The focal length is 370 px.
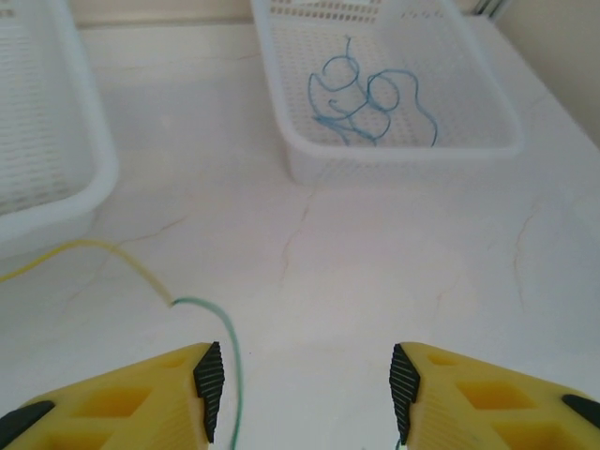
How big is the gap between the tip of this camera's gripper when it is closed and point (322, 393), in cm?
24.5

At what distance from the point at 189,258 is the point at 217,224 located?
4.3 centimetres

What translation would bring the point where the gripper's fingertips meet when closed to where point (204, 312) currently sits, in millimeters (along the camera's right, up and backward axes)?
(-85, -42, -227)

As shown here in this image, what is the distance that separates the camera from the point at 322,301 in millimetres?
351

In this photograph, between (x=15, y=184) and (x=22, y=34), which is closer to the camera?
(x=15, y=184)

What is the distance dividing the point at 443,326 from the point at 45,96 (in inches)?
18.41

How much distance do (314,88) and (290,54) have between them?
0.066 m

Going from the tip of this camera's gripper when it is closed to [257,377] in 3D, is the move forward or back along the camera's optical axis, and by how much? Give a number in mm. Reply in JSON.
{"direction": "forward", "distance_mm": 213}

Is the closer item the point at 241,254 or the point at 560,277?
the point at 241,254

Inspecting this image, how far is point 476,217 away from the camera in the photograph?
44.7 cm

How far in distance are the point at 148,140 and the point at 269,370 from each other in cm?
26.4

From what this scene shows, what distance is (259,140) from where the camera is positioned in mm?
422

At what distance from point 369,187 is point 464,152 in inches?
4.58

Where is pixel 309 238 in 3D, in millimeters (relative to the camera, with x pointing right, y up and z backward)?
(9, -15, -379)

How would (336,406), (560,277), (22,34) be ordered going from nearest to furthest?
(336,406)
(22,34)
(560,277)

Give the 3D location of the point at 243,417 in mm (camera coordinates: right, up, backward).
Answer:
(-45, -153, -290)

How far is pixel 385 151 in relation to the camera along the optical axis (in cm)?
31.7

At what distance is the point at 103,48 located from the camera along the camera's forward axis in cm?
43.0

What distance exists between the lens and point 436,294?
383 mm

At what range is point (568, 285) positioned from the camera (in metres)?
0.432

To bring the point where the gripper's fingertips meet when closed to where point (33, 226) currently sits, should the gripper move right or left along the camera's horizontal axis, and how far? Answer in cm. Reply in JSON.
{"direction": "left", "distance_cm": 16.3}

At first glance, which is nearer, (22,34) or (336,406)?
(336,406)

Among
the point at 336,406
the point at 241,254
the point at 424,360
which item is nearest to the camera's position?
the point at 424,360

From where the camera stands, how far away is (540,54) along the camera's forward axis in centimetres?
66.2

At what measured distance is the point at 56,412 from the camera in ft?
0.204

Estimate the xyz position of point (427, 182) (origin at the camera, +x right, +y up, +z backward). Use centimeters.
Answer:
(15.6, 5.2, -45.4)

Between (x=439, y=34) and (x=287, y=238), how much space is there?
33.5 cm
